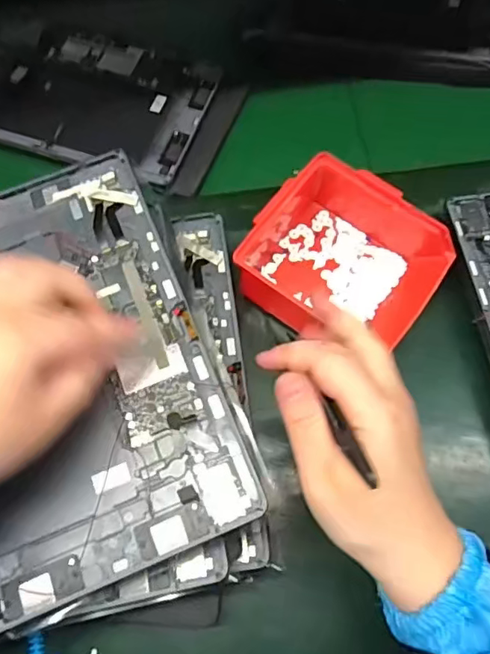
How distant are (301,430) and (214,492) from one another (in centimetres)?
7.4

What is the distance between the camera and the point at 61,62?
0.544 metres

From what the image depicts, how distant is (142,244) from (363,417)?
0.183m

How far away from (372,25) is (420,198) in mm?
213

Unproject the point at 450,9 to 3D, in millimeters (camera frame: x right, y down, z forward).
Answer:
(208, -321, 550)

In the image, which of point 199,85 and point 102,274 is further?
point 199,85

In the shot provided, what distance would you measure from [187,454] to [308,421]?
0.086 metres

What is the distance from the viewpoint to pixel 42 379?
0.809 ft

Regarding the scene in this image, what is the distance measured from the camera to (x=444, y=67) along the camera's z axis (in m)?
0.518

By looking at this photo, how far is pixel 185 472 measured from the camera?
0.306 metres

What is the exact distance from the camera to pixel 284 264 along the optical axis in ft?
1.513

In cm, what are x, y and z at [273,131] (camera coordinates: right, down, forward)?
(2.7, -18.8, 52.6)

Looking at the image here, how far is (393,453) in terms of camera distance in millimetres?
252

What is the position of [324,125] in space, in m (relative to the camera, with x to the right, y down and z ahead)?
(0.077, -0.194, 0.527)

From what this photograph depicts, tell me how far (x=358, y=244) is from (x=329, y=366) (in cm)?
23.1

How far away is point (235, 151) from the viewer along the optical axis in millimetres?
516

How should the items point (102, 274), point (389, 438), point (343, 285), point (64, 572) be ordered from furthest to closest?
1. point (343, 285)
2. point (102, 274)
3. point (64, 572)
4. point (389, 438)

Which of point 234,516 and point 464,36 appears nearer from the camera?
point 234,516

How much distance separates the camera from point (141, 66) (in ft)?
1.791

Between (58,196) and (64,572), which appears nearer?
(64,572)

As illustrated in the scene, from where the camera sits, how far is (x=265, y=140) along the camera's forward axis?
0.523 meters

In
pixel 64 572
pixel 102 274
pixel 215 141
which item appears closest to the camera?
pixel 64 572

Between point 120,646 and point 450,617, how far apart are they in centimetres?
23.1
